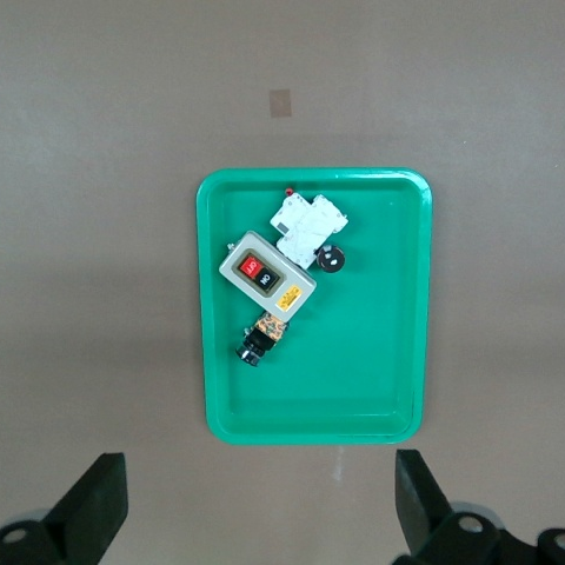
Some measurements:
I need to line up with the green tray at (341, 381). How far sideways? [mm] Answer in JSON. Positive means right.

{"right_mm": 73}

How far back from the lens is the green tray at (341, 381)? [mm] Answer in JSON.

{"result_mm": 579}

